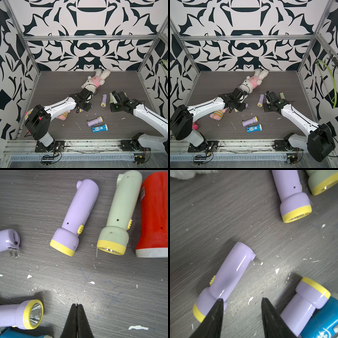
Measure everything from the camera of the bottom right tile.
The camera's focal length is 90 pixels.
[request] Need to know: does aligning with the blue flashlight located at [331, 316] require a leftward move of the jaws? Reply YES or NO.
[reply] NO
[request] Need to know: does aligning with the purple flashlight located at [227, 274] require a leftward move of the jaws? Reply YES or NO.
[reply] YES
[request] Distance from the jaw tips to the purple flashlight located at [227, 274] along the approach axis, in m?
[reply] Approx. 0.044m
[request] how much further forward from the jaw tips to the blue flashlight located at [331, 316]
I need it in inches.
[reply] Approx. 1.4in
